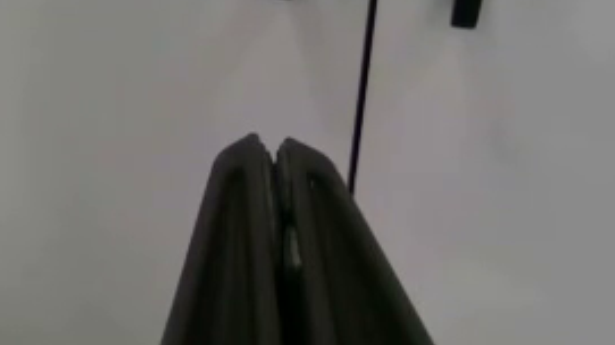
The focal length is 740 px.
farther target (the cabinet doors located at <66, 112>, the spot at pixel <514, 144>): the cabinet doors located at <66, 112>
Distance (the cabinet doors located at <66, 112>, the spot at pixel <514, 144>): 24 centimetres
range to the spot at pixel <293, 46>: 36 centimetres
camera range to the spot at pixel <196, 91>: 39 centimetres
